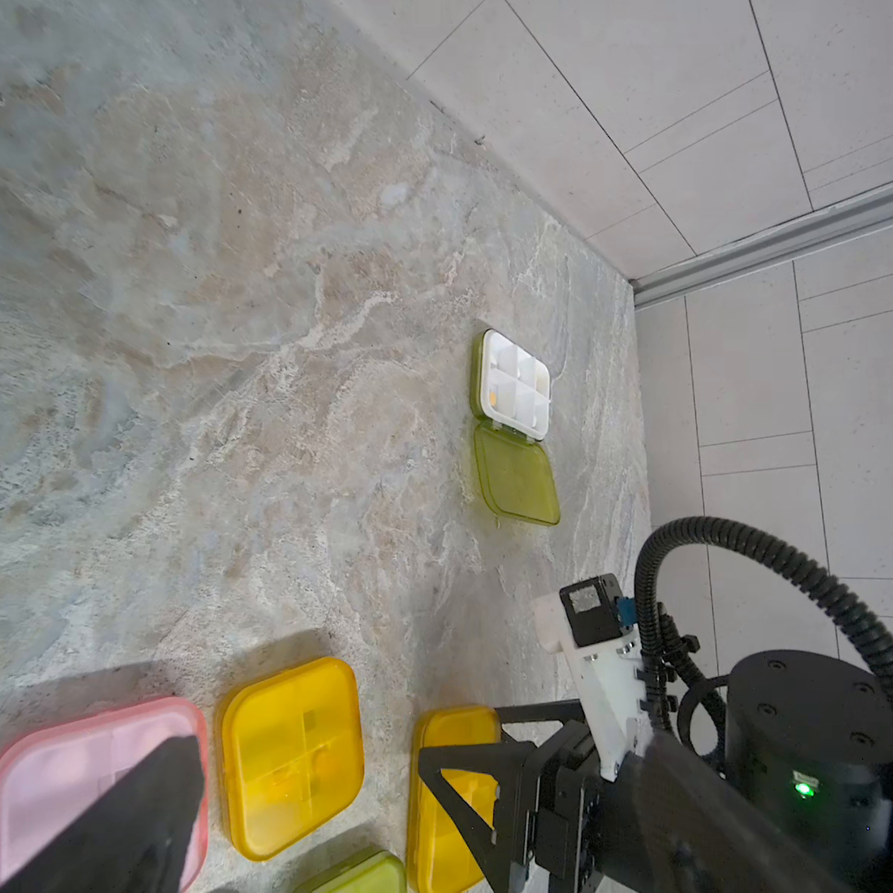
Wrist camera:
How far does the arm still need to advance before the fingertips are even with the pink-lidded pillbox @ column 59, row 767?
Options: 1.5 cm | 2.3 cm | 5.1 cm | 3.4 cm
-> 5.1 cm
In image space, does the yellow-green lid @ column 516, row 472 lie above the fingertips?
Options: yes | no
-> yes
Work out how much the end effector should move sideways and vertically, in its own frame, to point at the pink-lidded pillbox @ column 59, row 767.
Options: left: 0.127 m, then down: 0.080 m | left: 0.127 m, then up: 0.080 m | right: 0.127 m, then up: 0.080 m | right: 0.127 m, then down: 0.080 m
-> left: 0.127 m, then down: 0.080 m
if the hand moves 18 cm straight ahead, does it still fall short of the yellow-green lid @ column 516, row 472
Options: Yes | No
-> Yes
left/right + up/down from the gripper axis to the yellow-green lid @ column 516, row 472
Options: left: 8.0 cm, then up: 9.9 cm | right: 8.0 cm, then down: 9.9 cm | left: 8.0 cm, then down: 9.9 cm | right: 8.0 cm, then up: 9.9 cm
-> right: 8.0 cm, then down: 9.9 cm
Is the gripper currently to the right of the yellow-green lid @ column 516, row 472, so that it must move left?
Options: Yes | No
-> No
